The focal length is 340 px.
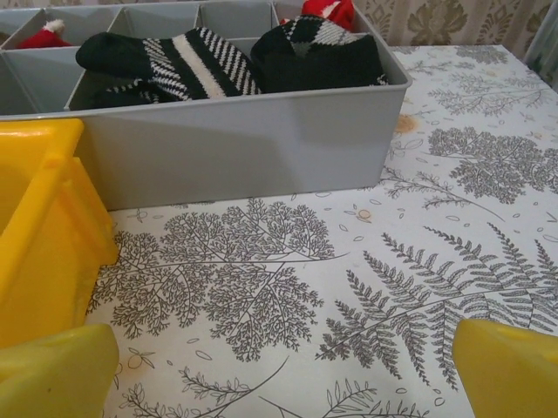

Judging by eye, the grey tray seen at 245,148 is 20 cm from the camera.
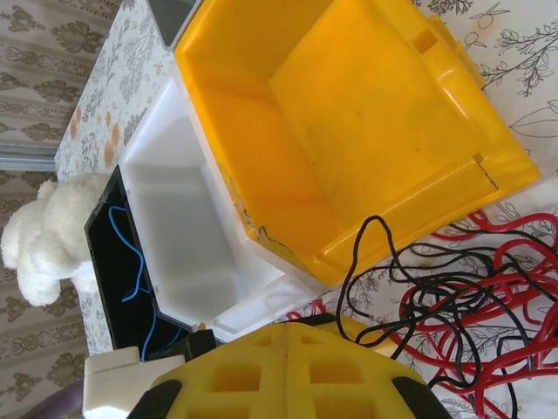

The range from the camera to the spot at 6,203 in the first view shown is 19 cm.
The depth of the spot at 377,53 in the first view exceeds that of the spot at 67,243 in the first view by 4 cm.
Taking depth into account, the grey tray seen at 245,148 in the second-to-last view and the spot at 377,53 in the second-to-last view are 10 cm apart.
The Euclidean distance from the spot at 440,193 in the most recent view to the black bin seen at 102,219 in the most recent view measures 33 cm.
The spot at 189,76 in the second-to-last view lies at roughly 19 cm from the camera.
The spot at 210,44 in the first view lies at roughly 21 cm from the camera.
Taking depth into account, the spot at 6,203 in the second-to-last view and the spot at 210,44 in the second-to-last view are 15 cm apart.
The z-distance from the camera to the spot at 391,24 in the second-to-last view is 40 cm.
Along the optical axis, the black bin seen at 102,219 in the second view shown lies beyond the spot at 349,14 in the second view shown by 14 cm.
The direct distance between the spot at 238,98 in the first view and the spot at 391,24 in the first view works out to 31 cm.
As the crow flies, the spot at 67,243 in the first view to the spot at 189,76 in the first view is 11 cm.
